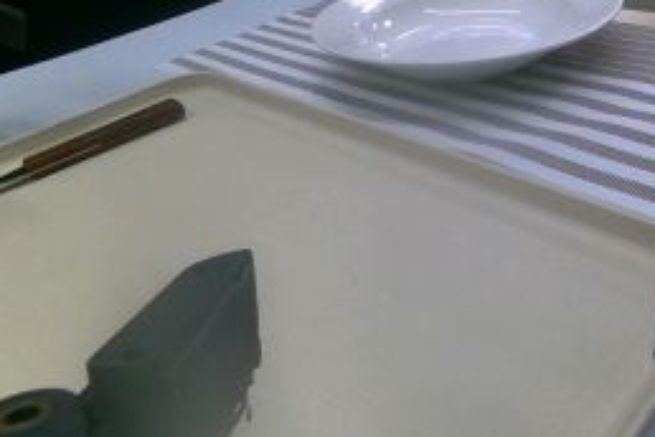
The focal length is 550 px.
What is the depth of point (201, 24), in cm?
54.8
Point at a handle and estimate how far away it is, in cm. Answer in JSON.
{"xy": [156, 115], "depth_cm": 35.2}
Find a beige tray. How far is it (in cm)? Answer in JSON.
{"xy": [458, 384], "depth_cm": 17.5}
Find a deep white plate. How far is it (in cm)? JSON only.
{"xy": [450, 24], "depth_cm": 42.9}
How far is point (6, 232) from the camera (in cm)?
27.7
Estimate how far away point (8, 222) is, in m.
0.29
